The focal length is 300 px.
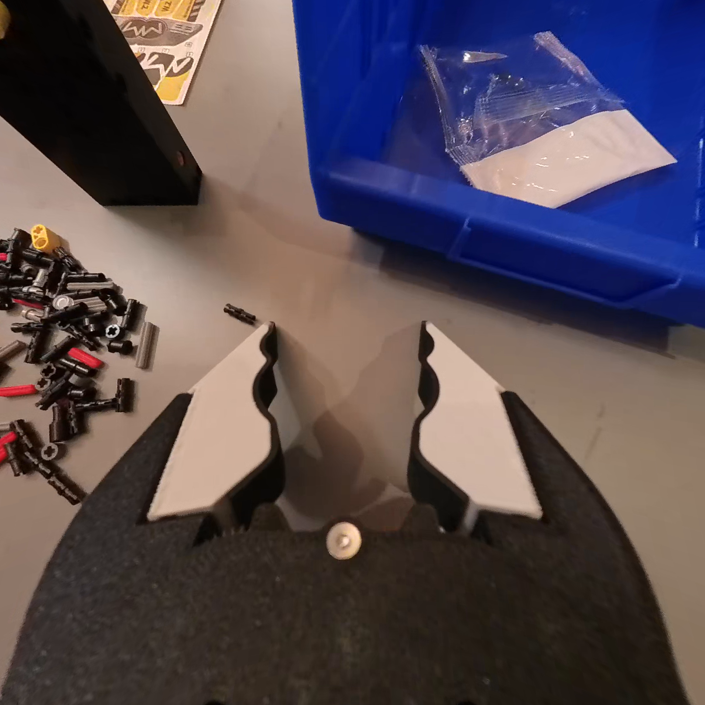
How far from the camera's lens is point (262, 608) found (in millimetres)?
44

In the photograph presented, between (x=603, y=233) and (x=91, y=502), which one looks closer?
(x=91, y=502)

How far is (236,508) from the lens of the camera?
0.063 metres

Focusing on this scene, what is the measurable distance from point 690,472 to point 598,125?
194 millimetres

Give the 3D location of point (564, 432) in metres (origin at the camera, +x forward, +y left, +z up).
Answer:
(0.140, -0.100, -0.038)

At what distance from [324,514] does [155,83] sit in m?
0.283

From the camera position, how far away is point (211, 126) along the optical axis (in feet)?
0.617

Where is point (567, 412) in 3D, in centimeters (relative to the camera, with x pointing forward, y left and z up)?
(14.3, -10.3, -2.9)

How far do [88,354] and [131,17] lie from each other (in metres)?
0.250

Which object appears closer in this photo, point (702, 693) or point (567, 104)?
point (702, 693)

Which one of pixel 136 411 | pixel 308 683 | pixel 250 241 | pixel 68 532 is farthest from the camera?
pixel 250 241

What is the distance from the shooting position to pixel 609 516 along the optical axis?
60 millimetres

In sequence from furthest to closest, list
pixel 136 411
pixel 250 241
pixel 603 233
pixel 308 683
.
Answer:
pixel 250 241 → pixel 136 411 → pixel 603 233 → pixel 308 683

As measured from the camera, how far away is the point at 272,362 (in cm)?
13.0

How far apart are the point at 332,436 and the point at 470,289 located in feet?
0.346

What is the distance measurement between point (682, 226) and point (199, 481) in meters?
0.261

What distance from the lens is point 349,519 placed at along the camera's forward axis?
130mm

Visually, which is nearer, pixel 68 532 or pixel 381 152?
pixel 68 532

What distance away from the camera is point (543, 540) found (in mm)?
56

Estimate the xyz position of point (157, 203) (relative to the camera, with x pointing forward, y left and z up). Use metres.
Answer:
(0.172, 0.113, 0.085)

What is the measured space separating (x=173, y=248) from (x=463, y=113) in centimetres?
19.0

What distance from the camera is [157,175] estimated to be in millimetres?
152

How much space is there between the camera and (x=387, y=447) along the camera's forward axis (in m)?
0.139
